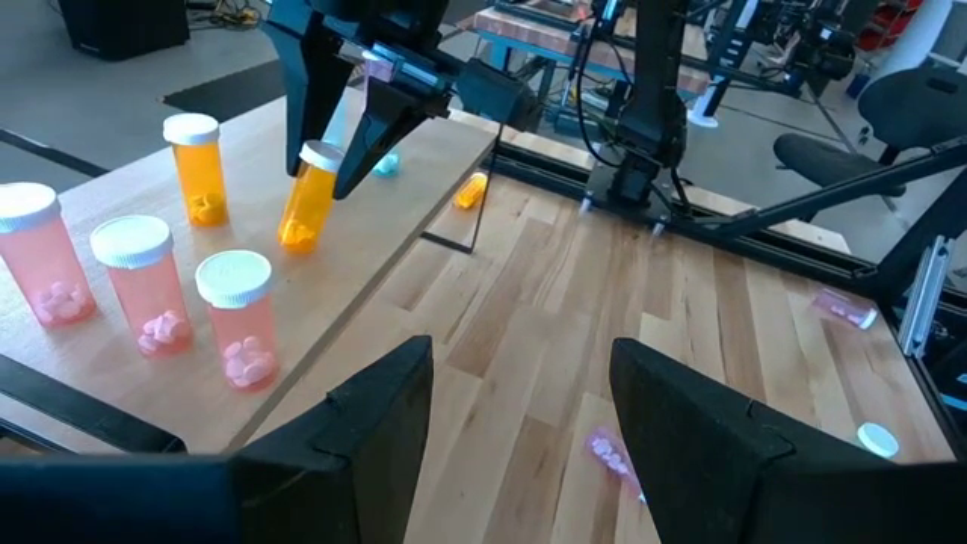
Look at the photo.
Question: So is the small orange plastic medicine bottle at (305, 200) left of the fingers, or right of them?
Answer: left

Question: The small orange plastic medicine bottle at (305, 200): still ahead of the fingertips after they advance 10 centimeters in the direction they face?
Answer: yep

